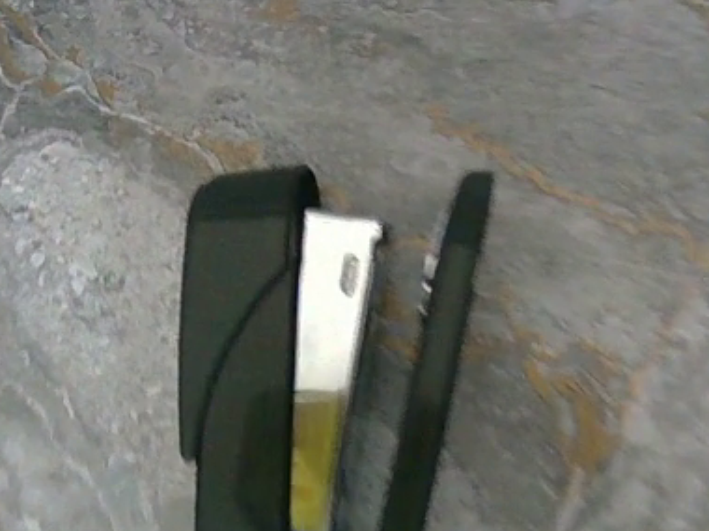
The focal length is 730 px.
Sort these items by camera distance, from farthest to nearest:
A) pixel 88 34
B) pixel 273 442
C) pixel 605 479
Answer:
pixel 88 34
pixel 605 479
pixel 273 442

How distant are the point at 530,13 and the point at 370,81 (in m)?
0.041

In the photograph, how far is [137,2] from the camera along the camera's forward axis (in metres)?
0.187

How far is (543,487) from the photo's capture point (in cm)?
16.9

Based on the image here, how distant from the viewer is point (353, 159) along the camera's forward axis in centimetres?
17.9

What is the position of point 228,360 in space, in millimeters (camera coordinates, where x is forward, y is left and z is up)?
(147, 26, -19)

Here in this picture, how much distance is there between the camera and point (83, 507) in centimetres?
18.1

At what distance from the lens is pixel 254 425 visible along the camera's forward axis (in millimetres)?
146

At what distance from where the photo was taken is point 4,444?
0.604 feet

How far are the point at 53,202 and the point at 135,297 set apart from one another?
1.30 inches

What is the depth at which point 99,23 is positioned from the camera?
18.8cm

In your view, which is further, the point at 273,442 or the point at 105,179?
the point at 105,179

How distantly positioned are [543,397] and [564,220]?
4.2 centimetres

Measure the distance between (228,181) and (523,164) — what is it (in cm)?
6.9

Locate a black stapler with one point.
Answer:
(245,474)

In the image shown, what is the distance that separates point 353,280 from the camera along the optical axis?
0.152 meters

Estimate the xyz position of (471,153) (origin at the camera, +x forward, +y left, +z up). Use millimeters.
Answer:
(176, -28, 26)
